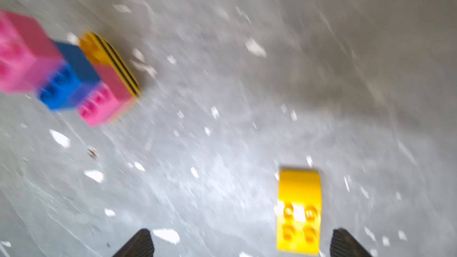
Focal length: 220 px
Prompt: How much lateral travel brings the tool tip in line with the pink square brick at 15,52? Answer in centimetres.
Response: 12 cm left, roughly.

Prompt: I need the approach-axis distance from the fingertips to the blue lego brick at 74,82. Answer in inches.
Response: Close to 3 in.

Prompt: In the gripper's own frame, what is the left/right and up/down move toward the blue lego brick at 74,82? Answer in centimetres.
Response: Move the gripper 11 cm left and 4 cm up.

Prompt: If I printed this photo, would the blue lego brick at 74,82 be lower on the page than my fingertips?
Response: No.

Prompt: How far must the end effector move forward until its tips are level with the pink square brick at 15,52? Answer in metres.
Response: About 0.06 m, forward only.

